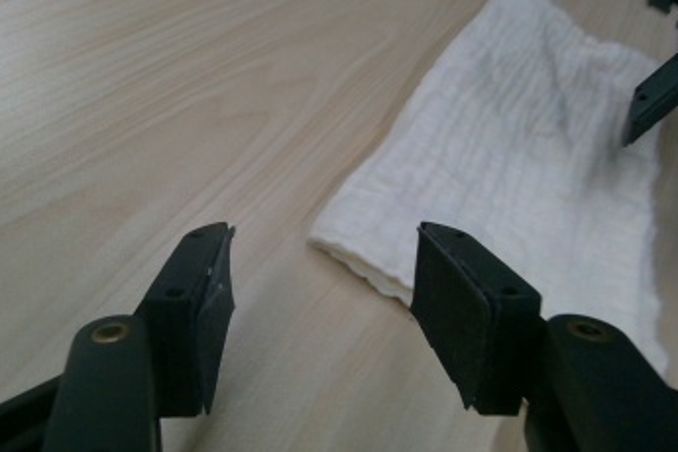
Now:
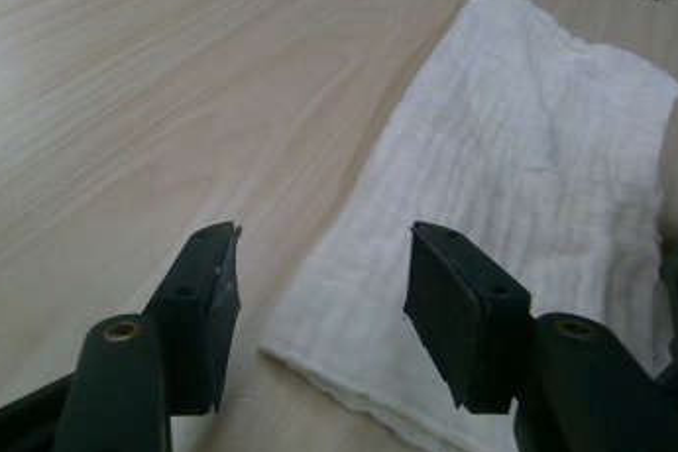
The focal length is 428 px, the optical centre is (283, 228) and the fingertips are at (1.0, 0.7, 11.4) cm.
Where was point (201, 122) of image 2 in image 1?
[259, 71]
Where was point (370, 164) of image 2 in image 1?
[404, 112]
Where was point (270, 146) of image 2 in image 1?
[317, 94]
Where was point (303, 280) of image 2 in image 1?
[347, 190]
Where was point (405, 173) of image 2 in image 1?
[436, 119]
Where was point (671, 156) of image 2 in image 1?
[669, 140]
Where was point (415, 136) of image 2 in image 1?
[444, 94]
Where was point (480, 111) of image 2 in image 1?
[500, 82]
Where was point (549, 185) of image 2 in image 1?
[558, 147]
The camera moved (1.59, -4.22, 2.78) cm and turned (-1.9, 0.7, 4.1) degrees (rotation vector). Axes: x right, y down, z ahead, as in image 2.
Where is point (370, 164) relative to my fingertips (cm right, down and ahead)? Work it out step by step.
Same point in image 1: (404, 112)
Lens distortion: small
Corrected for the turn = (404, 112) rotated by (1.9, -0.7, -4.1) degrees = (390, 89)
Shift in y = 89 - 164 = -75 px
Pixels from centre = 89 - 228 = -139 px
Depth = (focal length · move down - pixels from centre · move ahead) / shift = (428 · (-4.22) - (-139) · 2.78) / (-75) = (-1806.16 - (-386.42)) / (-75) = -1419.74 / (-75) = 18.9 cm
Right of the camera = (x - centre x) · depth / focal length = (370 - 283) · 18.9 / 428 = 3.8 cm
Down from the camera = (y - centre y) · depth / focal length = (164 - 228) · 18.9 / 428 = -2.8 cm
Offset = (right, down, depth) - fingertips = (3.8, -2.8, 18.9) - (1.0, 0.7, 11.4) = (2.8, -3.5, 7.5) cm
Is that point where the fingertips would close? no
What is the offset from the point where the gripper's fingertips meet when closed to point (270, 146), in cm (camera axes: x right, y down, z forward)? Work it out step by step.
Same point in image 1: (317, 94)
Lens distortion: small
Corrected for the turn = (317, 94) rotated by (1.9, -0.7, -4.1) degrees = (302, 76)
Shift in y = 76 - 146 = -70 px
Pixels from centre = 76 - 228 = -152 px
Depth = (focal length · move down - pixels from centre · move ahead) / shift = (428 · (-4.22) - (-152) · 2.78) / (-70) = (-1806.16 - (-422.56)) / (-70) = -1383.6 / (-70) = 19.8 cm
Right of the camera = (x - centre x) · depth / focal length = (270 - 283) · 19.8 / 428 = -0.6 cm
Down from the camera = (y - centre y) · depth / focal length = (146 - 228) · 19.8 / 428 = -3.8 cm
Offset = (right, down, depth) - fingertips = (-0.6, -3.8, 19.8) - (1.0, 0.7, 11.4) = (-1.6, -4.5, 8.4) cm
Is that point where the fingertips would close? no
